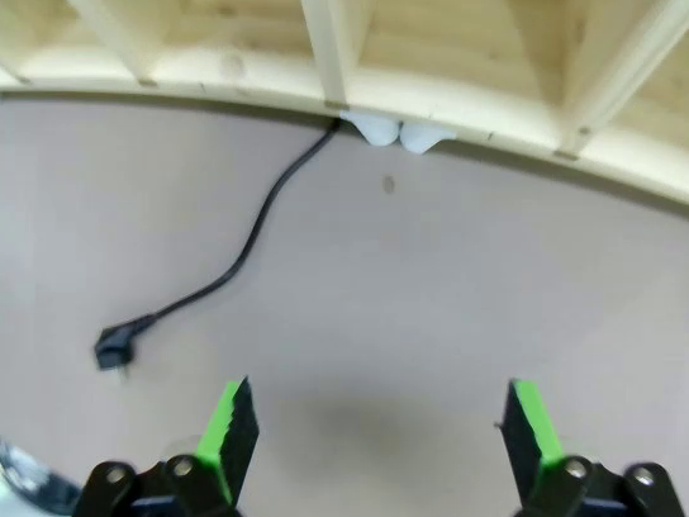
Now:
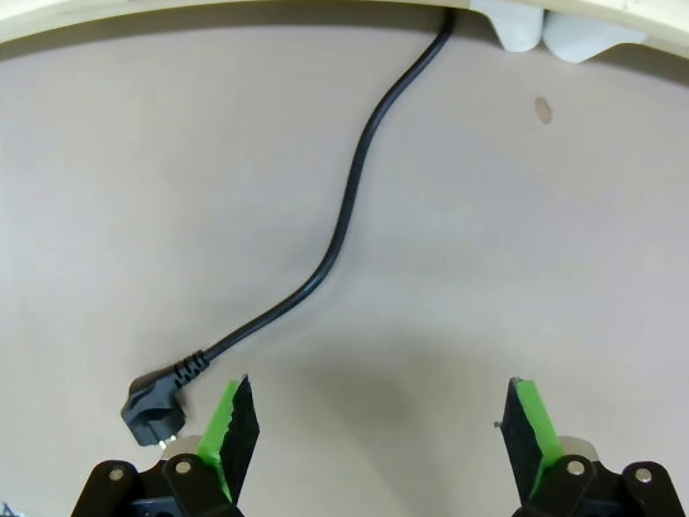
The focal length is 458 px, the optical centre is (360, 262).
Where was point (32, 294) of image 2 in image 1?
[43, 268]
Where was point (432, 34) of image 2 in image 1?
[324, 130]
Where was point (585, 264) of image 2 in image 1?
[404, 286]
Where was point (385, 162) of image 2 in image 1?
[280, 210]
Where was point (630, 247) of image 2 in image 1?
[440, 278]
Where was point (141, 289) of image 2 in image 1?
[120, 273]
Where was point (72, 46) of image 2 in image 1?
[98, 104]
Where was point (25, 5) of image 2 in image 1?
[72, 72]
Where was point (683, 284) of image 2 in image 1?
[484, 308]
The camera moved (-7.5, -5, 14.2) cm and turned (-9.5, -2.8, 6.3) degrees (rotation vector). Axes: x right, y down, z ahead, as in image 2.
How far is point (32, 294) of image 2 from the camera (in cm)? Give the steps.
Match in image 1: (43, 268)
Lens distortion: too large to triangulate
Depth by eye ≈ 27.8 cm
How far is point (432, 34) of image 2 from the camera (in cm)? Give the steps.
Match in image 1: (324, 130)
Lens distortion: too large to triangulate
Depth by eye ≈ 25.2 cm
